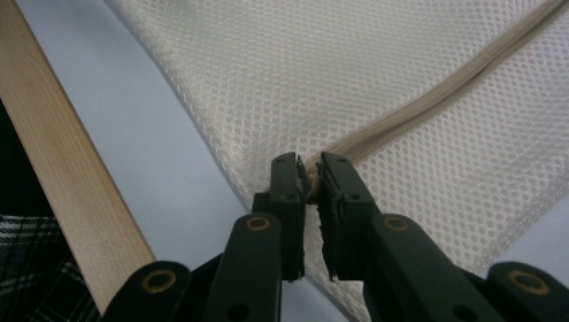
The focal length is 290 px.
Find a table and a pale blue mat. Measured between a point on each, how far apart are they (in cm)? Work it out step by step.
Table: pixel (54, 154), depth ≈ 13.3 cm
Pale blue mat: pixel (134, 154), depth ≈ 13.1 cm
Difference across the image ≈ 3.8 cm
Depth difference = 13.3 - 13.1 = 0.2 cm
Total distance = √(difference across the image² + depth difference²) = √(3.8² + 0.2²) = 3.8 cm
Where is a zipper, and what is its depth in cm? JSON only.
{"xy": [430, 101], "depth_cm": 12.7}
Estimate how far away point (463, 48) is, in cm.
14.5
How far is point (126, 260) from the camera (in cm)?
11.0
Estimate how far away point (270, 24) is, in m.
0.152
